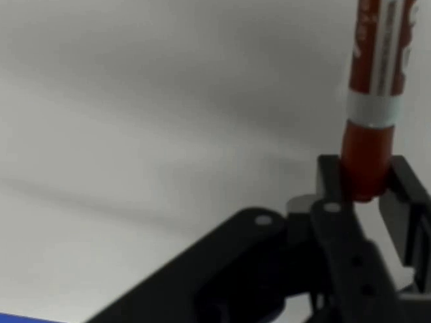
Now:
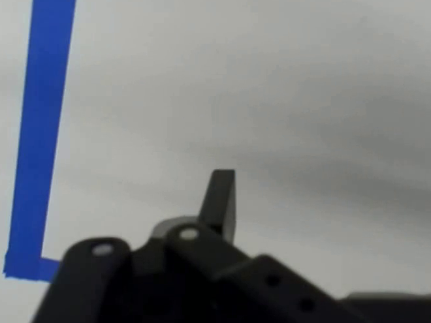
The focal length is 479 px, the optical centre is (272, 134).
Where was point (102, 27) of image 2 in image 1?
out of view
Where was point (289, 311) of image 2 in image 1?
on the gripper
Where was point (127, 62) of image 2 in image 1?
out of view
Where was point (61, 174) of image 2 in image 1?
out of view
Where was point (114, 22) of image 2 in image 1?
out of view
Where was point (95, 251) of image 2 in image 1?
on the gripper
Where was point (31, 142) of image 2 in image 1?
out of view
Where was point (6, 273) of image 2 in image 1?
out of view
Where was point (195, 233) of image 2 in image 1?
on the gripper
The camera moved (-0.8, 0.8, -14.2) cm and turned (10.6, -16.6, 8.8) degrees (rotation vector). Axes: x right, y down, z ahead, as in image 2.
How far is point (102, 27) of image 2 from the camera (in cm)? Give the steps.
Match in image 1: out of view, so can't triangulate
Depth ≈ 27.6 cm
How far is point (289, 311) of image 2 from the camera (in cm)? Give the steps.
Match in image 1: it moves with the camera, so can't triangulate
Depth ≈ 8.3 cm
